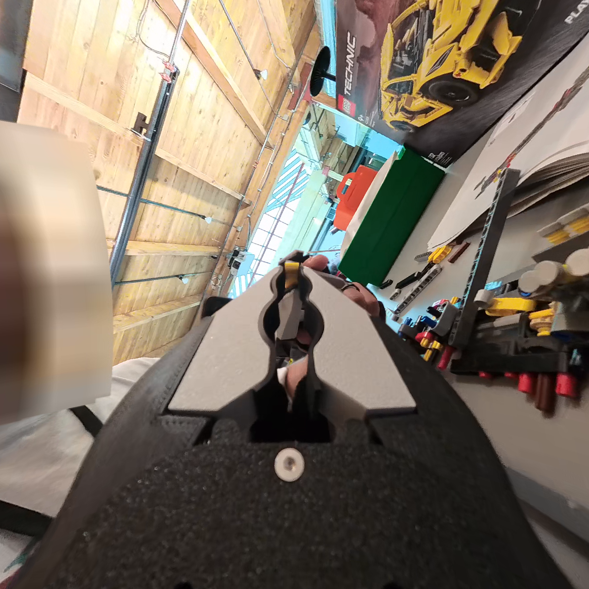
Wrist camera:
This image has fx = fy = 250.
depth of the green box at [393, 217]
0.513 meters.
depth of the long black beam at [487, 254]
0.152 meters.
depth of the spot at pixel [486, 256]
0.152 meters.
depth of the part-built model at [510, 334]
0.128 meters.
